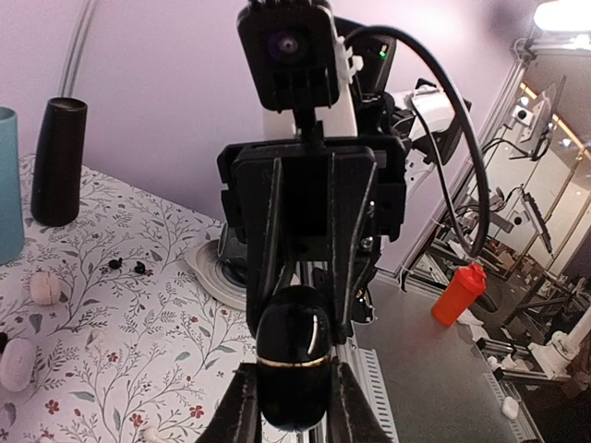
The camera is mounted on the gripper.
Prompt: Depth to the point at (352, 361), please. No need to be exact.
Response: About 19 in from the camera.

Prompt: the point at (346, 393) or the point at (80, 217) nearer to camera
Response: The point at (346, 393) is closest.

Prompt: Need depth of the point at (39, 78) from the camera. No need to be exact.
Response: Estimated at 20 in.

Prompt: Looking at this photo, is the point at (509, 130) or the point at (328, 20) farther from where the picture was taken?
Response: the point at (509, 130)

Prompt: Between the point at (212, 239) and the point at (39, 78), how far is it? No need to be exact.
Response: Roughly 22 in.

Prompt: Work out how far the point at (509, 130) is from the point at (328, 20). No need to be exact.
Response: Just about 31 in.

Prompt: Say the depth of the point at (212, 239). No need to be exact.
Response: The point at (212, 239) sits about 24 in away.

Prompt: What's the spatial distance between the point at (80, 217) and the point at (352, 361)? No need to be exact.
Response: The distance is about 22 in.

